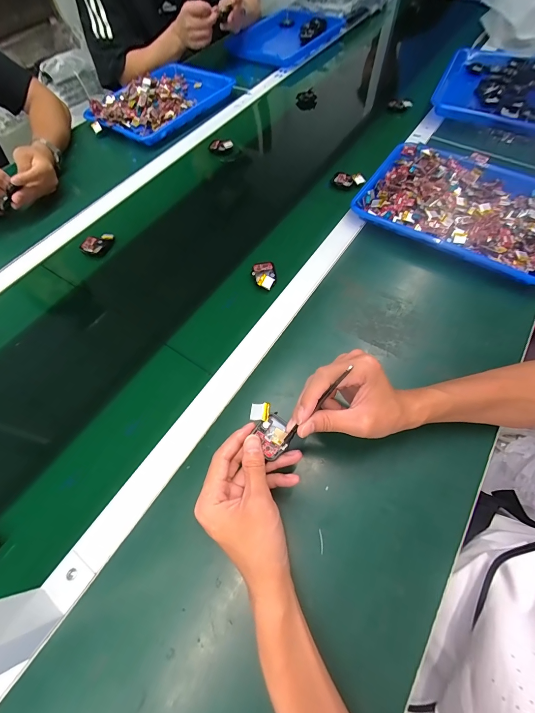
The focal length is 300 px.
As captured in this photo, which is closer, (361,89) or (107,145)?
(107,145)

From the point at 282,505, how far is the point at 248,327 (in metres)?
0.247

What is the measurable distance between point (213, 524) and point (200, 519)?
12mm

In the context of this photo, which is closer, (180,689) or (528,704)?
(528,704)

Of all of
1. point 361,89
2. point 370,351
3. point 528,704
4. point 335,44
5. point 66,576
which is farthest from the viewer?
point 361,89

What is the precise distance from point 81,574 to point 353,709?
0.283 meters

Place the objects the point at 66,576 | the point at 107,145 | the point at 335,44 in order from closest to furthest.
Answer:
the point at 66,576 → the point at 107,145 → the point at 335,44

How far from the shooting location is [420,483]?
341 mm

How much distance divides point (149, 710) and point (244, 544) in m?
0.173

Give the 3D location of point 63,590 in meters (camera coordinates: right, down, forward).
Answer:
(-0.207, 0.238, 0.308)

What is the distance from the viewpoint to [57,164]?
2.105ft

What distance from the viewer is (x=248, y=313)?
475mm

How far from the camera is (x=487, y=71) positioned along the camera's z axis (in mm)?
736

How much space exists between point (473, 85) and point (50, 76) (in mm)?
1975

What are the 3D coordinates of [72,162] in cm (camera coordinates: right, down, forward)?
(-45.1, -44.9, 69.9)

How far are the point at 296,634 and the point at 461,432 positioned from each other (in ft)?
0.881

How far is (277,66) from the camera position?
79.7 centimetres

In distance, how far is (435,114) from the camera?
67.0 cm

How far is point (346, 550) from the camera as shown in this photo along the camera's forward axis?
0.320 m

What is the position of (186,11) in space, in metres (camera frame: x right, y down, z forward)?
(-0.200, -0.849, 0.744)

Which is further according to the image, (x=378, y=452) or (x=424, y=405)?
(x=378, y=452)

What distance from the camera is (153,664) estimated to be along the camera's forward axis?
28.2 cm

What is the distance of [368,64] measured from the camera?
1.318 m
